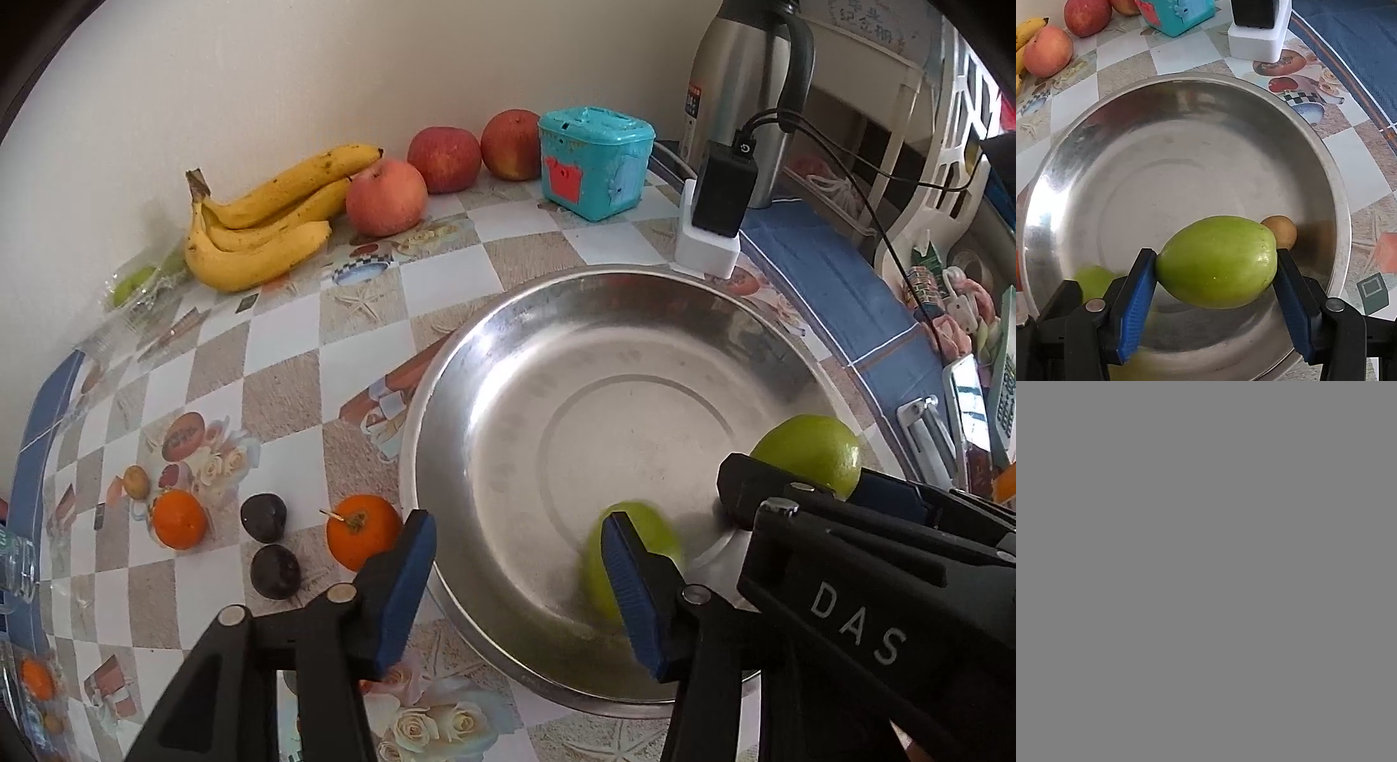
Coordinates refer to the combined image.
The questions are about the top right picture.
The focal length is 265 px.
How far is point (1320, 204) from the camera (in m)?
0.15
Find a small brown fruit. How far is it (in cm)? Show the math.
Position in the image: (1281, 228)
Endpoints: (1273, 215), (1292, 246)
Apparent span = sqrt((1292 - 1273)^2 + (246 - 215)^2) = 36 px
Physical span ≈ 2.2 cm
Depth = focal length * physical span / apparent span = 265 * 2.2 / 36 = 16.2 cm
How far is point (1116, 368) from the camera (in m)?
0.14
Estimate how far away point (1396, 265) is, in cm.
14.6
